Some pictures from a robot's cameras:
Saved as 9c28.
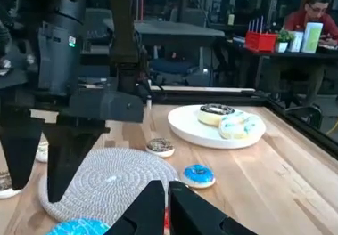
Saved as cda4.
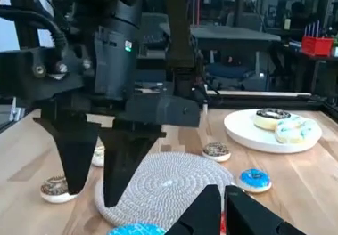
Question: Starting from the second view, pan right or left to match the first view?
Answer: right

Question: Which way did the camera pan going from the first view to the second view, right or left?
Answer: left

